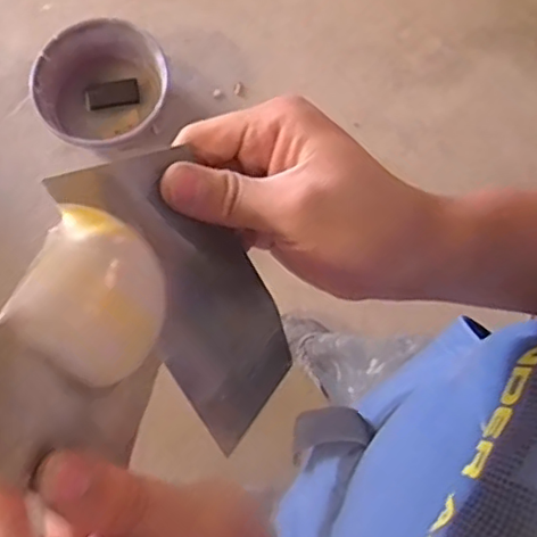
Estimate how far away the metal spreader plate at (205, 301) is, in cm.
30.3
